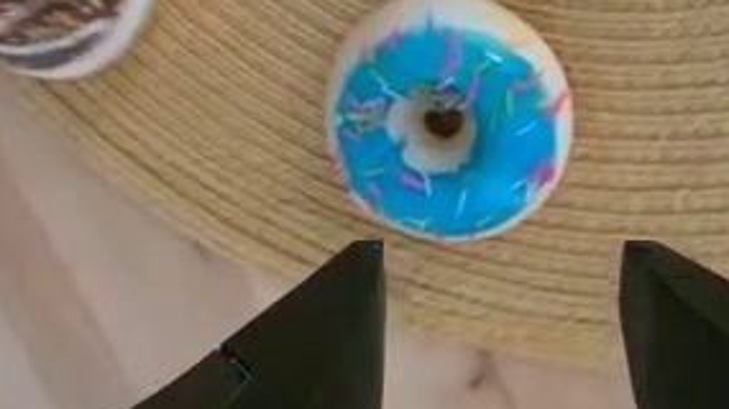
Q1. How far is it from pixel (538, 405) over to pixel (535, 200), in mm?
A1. 53 millimeters.

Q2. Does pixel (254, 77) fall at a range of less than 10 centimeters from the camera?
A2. No.

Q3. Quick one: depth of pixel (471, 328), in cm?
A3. 18 centimeters.

